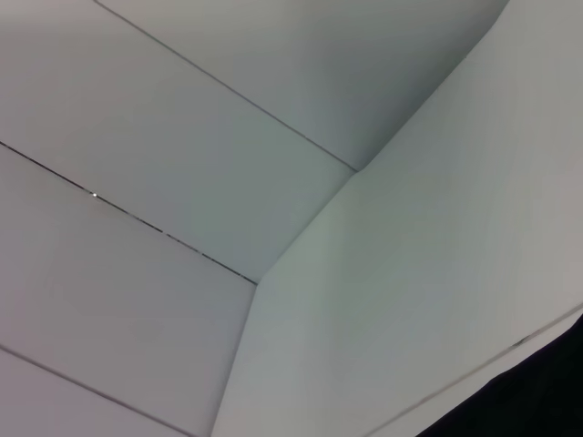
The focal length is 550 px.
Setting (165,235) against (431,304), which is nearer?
(431,304)

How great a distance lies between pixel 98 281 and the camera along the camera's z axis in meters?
1.058

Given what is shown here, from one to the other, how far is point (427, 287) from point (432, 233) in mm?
83

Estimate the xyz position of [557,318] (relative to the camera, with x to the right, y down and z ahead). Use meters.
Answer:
(0.193, 0.072, 0.414)

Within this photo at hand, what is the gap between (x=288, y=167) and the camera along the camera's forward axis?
3.493 ft

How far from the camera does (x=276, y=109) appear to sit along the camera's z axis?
992 millimetres

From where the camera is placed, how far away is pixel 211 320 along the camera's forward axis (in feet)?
3.762

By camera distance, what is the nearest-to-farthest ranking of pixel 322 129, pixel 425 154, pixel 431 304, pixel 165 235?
pixel 431 304 < pixel 425 154 < pixel 322 129 < pixel 165 235

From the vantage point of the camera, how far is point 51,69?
100.1 centimetres

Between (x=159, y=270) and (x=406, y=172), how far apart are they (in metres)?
0.575

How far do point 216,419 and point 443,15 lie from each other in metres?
0.798

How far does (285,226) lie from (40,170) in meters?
0.506

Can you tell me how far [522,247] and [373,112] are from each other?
529mm

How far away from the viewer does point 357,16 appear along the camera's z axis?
87.7 centimetres

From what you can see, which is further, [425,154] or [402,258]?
[425,154]

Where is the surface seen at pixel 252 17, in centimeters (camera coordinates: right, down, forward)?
(-7.1, -32.8, 89.8)

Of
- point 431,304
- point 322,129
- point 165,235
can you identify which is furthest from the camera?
point 165,235

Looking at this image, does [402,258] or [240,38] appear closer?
[402,258]

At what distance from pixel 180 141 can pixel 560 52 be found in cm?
67.6

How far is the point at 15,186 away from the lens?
3.544 ft

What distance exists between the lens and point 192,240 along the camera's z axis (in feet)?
3.952

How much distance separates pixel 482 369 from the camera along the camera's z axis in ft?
1.496

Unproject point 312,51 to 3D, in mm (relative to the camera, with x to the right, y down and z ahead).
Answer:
(26, -281, 919)
